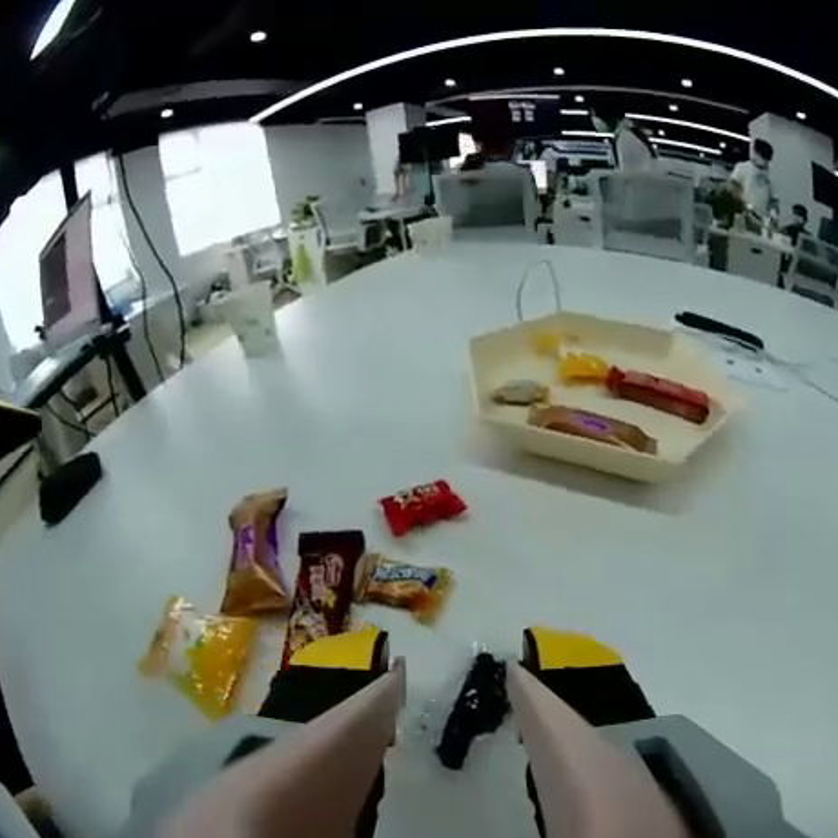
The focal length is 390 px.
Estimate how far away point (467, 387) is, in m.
0.31
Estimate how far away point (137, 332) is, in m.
1.35
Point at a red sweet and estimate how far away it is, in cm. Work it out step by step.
Location: (432, 501)
Edges: (387, 518), (456, 494)
Apparent span = √((456 − 387)² + (518 − 494)²) = 73 px
True span ≈ 3.9 cm
Depth = focal length × true span ÷ apparent span = 390 × 3.9 ÷ 73 = 20.8 cm
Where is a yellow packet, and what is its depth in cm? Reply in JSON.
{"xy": [197, 651], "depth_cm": 12.6}
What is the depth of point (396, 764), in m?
0.11
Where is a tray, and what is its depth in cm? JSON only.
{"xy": [505, 356], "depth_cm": 31.8}
